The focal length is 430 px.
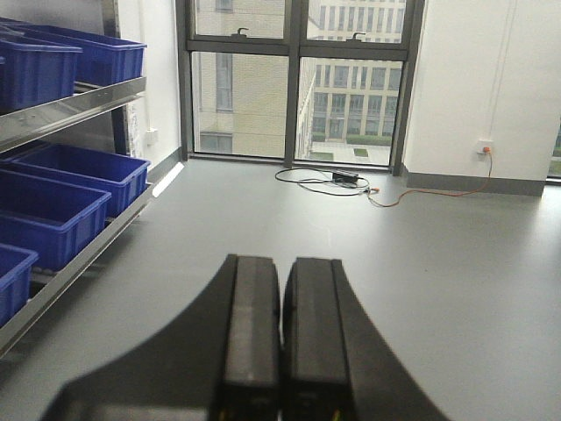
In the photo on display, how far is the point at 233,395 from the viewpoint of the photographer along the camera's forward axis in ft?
0.24

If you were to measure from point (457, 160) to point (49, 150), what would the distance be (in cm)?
244.3

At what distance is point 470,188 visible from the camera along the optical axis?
2.92 metres

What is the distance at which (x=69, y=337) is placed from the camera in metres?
1.42

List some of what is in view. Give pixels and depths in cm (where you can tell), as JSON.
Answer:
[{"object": "crates", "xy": [62, 215]}, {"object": "rack", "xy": [84, 108], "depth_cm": 149.4}]

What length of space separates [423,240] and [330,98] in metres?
1.37

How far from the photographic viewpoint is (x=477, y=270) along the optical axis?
1.93 meters

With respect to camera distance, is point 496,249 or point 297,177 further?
point 297,177

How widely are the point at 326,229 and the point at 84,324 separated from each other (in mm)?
1250

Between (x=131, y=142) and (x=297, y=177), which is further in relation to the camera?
(x=297, y=177)

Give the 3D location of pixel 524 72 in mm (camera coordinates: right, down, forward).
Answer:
(1570, -728, 2697)

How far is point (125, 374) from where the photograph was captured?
2.73 inches

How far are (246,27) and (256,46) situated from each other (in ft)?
0.51

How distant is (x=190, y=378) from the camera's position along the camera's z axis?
0.231ft

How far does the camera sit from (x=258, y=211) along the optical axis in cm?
245.2

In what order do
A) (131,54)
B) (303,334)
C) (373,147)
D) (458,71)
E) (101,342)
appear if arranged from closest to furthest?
1. (303,334)
2. (101,342)
3. (131,54)
4. (458,71)
5. (373,147)

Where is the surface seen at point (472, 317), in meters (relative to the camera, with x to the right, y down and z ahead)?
(0.746, 0.478, 1.610)

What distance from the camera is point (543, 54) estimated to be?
2656 mm
